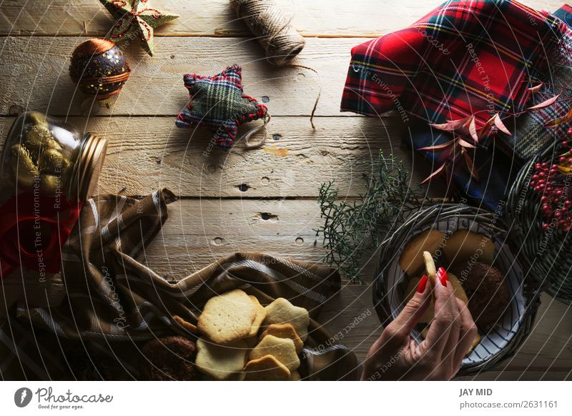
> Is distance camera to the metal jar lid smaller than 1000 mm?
yes
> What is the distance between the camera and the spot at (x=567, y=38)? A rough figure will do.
842 mm
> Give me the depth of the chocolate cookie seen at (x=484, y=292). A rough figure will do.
855 mm
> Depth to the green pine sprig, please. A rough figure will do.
871 mm
